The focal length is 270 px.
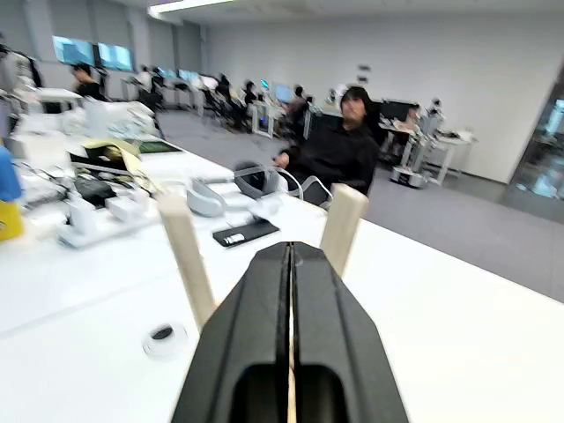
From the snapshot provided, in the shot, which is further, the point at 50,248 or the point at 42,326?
the point at 50,248

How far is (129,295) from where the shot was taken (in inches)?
15.50

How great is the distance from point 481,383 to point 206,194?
63.5cm

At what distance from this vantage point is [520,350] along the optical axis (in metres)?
0.411

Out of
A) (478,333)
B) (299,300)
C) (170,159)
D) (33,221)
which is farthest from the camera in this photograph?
(170,159)

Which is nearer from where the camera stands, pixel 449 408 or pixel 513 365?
pixel 449 408

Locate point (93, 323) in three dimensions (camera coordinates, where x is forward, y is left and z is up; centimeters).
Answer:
(34.4, 24.9, -11.8)

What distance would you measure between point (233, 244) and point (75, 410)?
0.346 metres

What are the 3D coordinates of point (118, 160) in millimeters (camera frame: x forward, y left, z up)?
(822, 519, 217)

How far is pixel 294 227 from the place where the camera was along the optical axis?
0.660m

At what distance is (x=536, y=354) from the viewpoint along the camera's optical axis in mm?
407

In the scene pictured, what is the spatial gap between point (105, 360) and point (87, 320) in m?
0.074

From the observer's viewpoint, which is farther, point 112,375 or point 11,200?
point 11,200

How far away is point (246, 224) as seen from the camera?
2.067 ft

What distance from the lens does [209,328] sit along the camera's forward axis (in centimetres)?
6.3

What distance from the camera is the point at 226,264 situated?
49.2 centimetres

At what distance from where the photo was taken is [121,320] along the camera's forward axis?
35.3 cm

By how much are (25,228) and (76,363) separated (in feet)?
1.184

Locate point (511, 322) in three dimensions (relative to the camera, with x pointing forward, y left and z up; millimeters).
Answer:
(466, -391, -158)

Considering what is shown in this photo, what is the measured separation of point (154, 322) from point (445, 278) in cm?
54.2

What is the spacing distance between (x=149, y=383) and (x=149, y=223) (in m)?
0.377

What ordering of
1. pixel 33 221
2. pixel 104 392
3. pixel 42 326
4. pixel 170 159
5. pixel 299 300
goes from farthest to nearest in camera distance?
pixel 170 159, pixel 33 221, pixel 42 326, pixel 104 392, pixel 299 300

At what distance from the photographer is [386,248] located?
0.633 m
